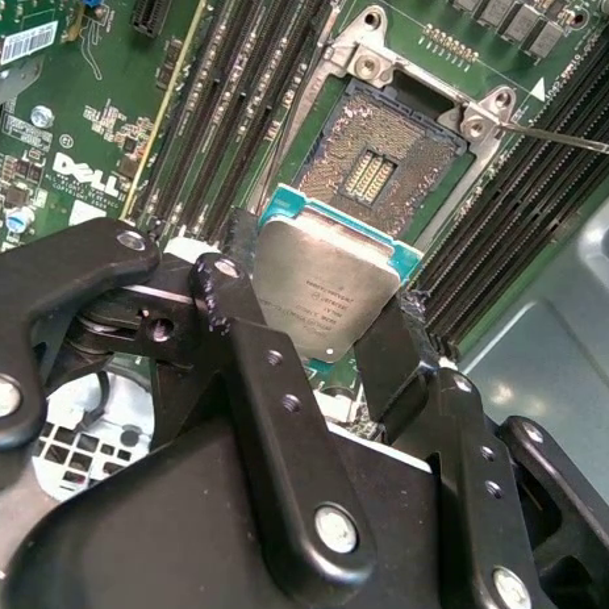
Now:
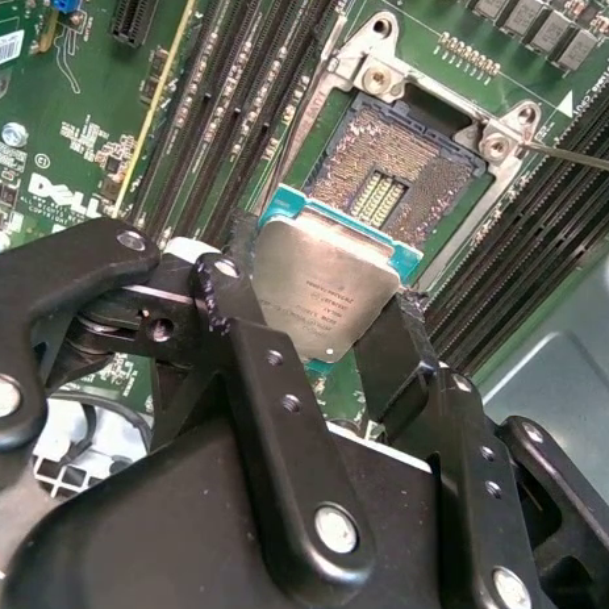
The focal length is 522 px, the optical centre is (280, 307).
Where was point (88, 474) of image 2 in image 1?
[101, 441]
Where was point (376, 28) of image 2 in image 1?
[367, 20]
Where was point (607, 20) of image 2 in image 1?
[572, 13]
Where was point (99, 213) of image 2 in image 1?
[116, 190]
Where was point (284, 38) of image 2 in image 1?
[285, 29]
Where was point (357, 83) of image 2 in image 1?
[350, 70]
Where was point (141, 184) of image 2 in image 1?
[155, 163]
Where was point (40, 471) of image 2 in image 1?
[55, 438]
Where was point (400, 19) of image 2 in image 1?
[388, 12]
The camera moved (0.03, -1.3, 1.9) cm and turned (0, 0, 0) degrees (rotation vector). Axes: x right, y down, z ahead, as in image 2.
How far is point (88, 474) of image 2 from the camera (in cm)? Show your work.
Same point in image 1: (101, 441)
Lens distortion: small
Corrected for the turn = (101, 441) rotated by (0, 0, 0) degrees = (101, 441)
Disparity in y = 441 − 474 = -33 px
Pixels from centre = 441 − 307 = 134 px
Depth = (focal length × move down − pixels from centre × move ahead) ÷ disparity = (522 × (-1.3) − 134 × 1.9) ÷ (-33) = (-678.6 − 254.6) ÷ (-33) = -933.2 ÷ (-33) = 28.3 cm
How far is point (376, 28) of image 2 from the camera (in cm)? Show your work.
Same point in image 1: (367, 20)
Lens distortion: small
Corrected for the turn = (367, 20) rotated by (0, 0, 0) degrees = (367, 20)
Disparity in x = 367 − 376 = -9 px, too small to triangulate
Estimated depth ≈ 15.5 cm
